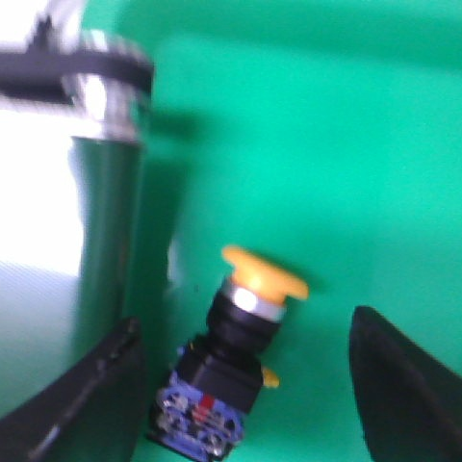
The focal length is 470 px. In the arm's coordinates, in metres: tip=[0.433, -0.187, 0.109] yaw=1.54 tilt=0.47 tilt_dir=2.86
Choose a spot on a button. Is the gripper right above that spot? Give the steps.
Button: at (231, 361)
Spot straight below the gripper: (232, 319)
Gap right in the picture ≈ -0.002 m
Gap up in the picture ≈ -0.016 m
Picture right, in the arm's axes = (cos(yaw), sin(yaw)) = (cos(1.54), sin(1.54)) = (0.031, 1.000)
Picture up, in the arm's axes = (-sin(yaw), cos(yaw)) = (-1.000, 0.031)
Move = gap right · picture right + gap up · picture up = -0.002 · (0.031, 1.000) + (-0.016) · (-1.000, 0.031) = (0.016, -0.002) m
Target = tip + move = (0.433, -0.187) + (0.016, -0.002) = (0.449, -0.189) m
Distance to move = √(0.016² + (-0.002)²) = 0.016 m
Lined up (within 0.02 m)? 0.016 < 0.02, so yes
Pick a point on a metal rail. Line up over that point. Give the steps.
Metal rail: at (109, 104)
Spot straight below the gripper: (232, 319)
Gap right in the picture ≈ -0.040 m
Gap up in the picture ≈ 0.070 m
Picture right, in the arm's axes = (cos(yaw), sin(yaw)) = (cos(1.54), sin(1.54)) = (0.031, 1.000)
Picture up, in the arm's axes = (-sin(yaw), cos(yaw)) = (-1.000, 0.031)
Move = gap right · picture right + gap up · picture up = -0.040 · (0.031, 1.000) + 0.070 · (-1.000, 0.031) = (-0.071, -0.038) m
Target = tip + move = (0.433, -0.187) + (-0.071, -0.038) = (0.362, -0.225) m
Distance to move = √((-0.071)² + (-0.038)²) = 0.081 m
Lined up to begin with (within 0.02 m)? 0.081 ≥ 0.02, so no
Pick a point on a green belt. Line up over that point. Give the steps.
Green belt: at (371, 144)
Spot straight below the gripper: (232, 319)
Gap right in the picture ≈ 0.068 m
Gap up in the picture ≈ 0.074 m
Picture right, in the arm's axes = (cos(yaw), sin(yaw)) = (cos(1.54), sin(1.54)) = (0.031, 1.000)
Picture up, in the arm's axes = (-sin(yaw), cos(yaw)) = (-1.000, 0.031)
Move = gap right · picture right + gap up · picture up = 0.068 · (0.031, 1.000) + 0.074 · (-1.000, 0.031) = (-0.072, 0.070) m
Target = tip + move = (0.433, -0.187) + (-0.072, 0.070) = (0.361, -0.117) m
Distance to move = √((-0.072)² + 0.070²) = 0.100 m
Lined up to begin with (within 0.02 m)? 0.100 ≥ 0.02, so no
